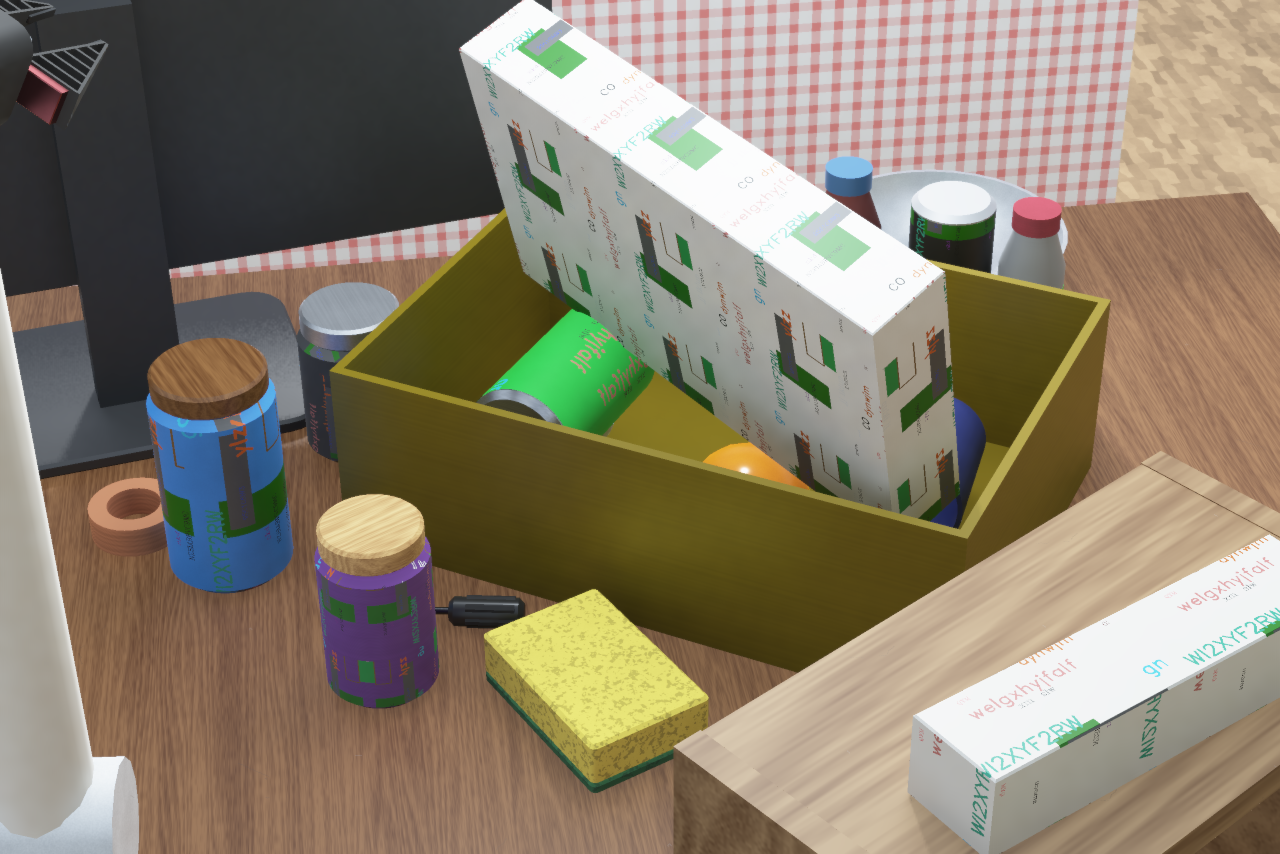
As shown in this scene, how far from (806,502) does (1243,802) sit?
417mm

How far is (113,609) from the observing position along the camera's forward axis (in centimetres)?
135.1

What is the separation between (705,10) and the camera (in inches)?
76.16

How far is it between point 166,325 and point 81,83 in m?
0.398

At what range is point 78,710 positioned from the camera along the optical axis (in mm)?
1006

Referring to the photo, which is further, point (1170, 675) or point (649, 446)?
point (649, 446)

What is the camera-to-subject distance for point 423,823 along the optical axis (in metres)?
1.203

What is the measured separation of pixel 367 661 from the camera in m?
1.251

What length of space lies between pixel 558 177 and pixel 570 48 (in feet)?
0.236

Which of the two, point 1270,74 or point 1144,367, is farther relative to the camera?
point 1270,74

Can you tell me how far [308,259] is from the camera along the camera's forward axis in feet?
6.592

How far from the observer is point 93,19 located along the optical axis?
1.368 m

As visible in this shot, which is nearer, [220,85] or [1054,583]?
[1054,583]

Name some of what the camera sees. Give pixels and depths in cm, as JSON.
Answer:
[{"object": "jar", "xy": [219, 465], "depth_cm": 130.6}, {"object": "sponge", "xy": [594, 689], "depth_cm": 123.8}]

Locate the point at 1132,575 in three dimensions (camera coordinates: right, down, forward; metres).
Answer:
(0.199, 0.060, 0.950)

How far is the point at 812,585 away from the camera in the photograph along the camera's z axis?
1.261 meters

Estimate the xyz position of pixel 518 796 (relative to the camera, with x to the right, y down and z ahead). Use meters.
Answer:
(-0.063, 0.191, 1.219)

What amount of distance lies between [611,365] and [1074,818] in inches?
23.55
